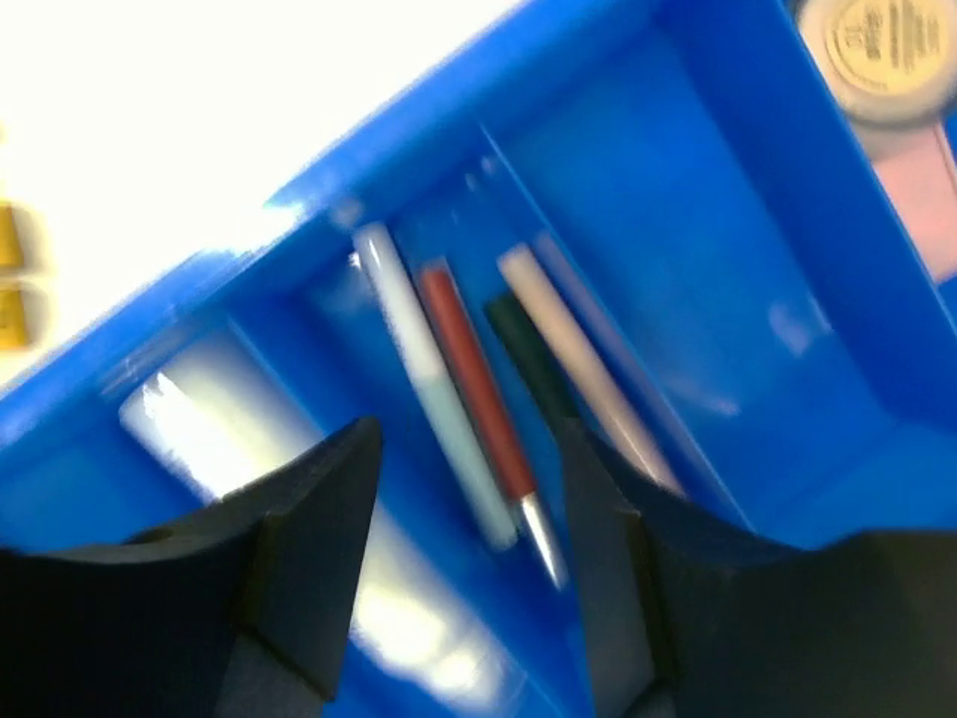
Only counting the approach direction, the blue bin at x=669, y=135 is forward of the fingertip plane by 11.5 cm.
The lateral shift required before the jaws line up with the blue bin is 6.9 cm to the right.
